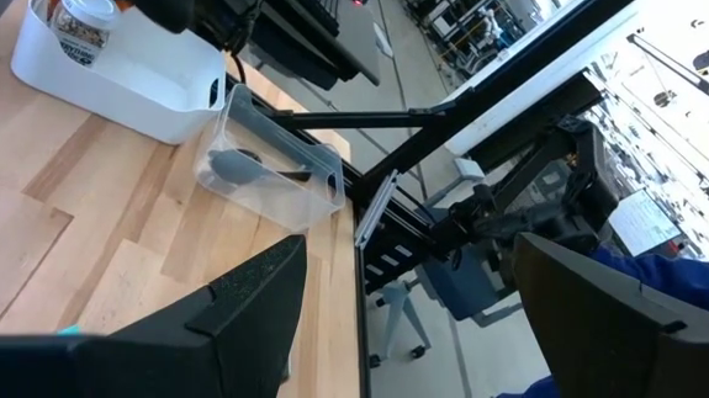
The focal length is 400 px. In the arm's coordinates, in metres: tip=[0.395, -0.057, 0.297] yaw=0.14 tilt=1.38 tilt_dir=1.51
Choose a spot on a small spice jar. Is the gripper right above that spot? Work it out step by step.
Small spice jar: pixel (85, 16)
Spot straight below the gripper: below the image
Gap right in the image ~ -0.185 m
Gap up in the image ~ 0.306 m
Image right, in the arm's axes = (cos(yaw), sin(yaw)) = (cos(0.14), sin(0.14)) = (0.990, 0.140)
Image up, in the arm's axes = (-sin(yaw), cos(yaw)) = (-0.140, 0.990)
Move = gap right * image right + gap up * image up = -0.185 * (0.990, 0.140) + 0.306 * (-0.140, 0.990) = (-0.226, 0.277) m
Goal = tip + move = (0.395, -0.057) + (-0.226, 0.277) = (0.169, 0.220) m
Distance to move = sqrt((-0.226)**2 + 0.277**2) = 0.357 m
Lined up (within 0.02 m)? 0.357 >= 0.02, so no
